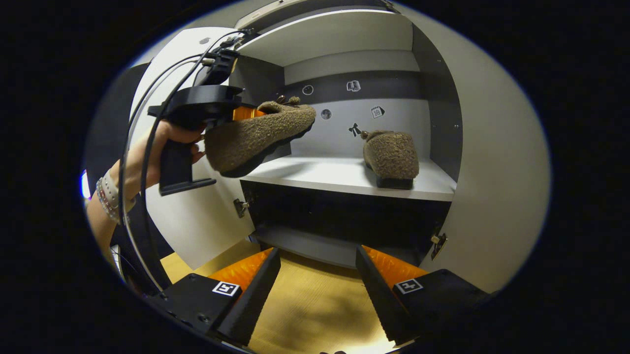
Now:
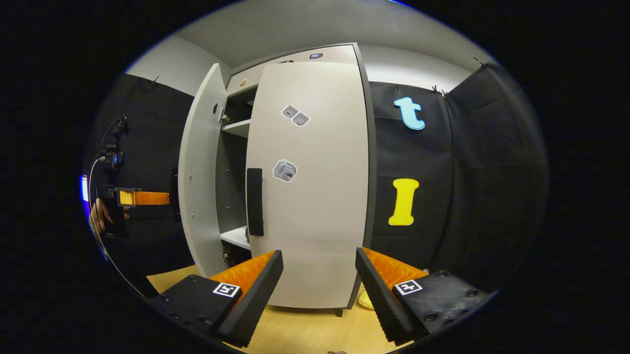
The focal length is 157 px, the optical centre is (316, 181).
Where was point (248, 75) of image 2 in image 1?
out of view
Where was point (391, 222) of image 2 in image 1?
hidden
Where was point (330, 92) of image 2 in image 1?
out of view
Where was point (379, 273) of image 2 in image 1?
on the gripper
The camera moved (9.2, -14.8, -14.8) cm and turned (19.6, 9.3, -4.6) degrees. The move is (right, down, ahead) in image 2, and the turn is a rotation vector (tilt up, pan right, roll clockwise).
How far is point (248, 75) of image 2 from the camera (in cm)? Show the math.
Match in image 1: out of view, so can't triangulate
Estimated depth ~ 44.5 cm
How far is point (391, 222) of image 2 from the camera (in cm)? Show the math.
Match in image 1: hidden, so can't triangulate
Estimated depth ~ 85.8 cm
